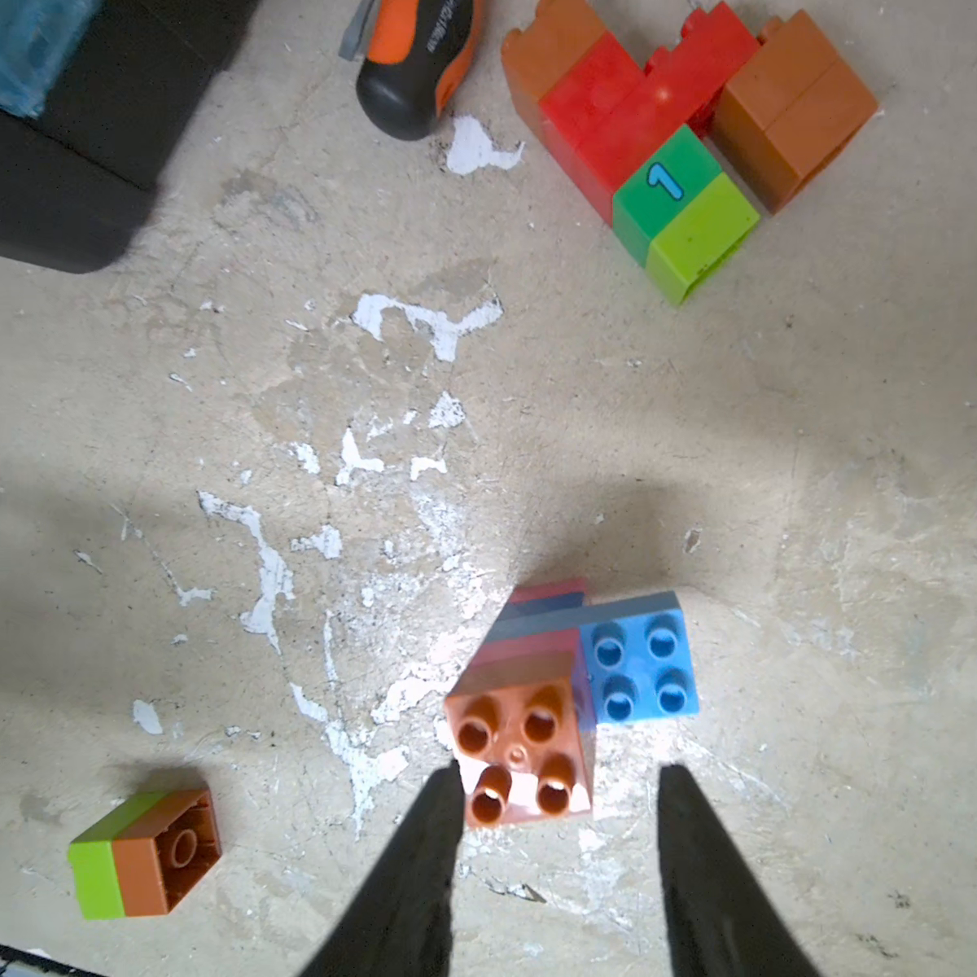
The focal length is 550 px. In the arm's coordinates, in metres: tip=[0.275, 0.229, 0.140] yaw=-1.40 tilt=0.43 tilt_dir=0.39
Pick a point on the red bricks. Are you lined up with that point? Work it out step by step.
Red bricks: at (589, 91)
Going straight down, the gripper lands at: (572, 704)
Gap right in the picture ≈ 0.000 m
Gap up in the picture ≈ 0.169 m
Picture right, in the arm's axes = (cos(yaw), sin(yaw)) = (cos(-1.40), sin(-1.40)) = (0.170, -0.985)
Picture up, in the arm's axes = (-sin(yaw), cos(yaw)) = (0.985, 0.170)
Move = gap right * picture right + gap up * picture up = 0.000 * (0.170, -0.985) + 0.169 * (0.985, 0.170) = (0.166, 0.029) m
Target = tip + move = (0.275, 0.229) + (0.166, 0.029) = (0.441, 0.258) m
Length of the move = sqrt(0.166^2 + 0.029^2) = 0.169 m
Lined up (within 0.02 m)? 0.169 >= 0.02, so no
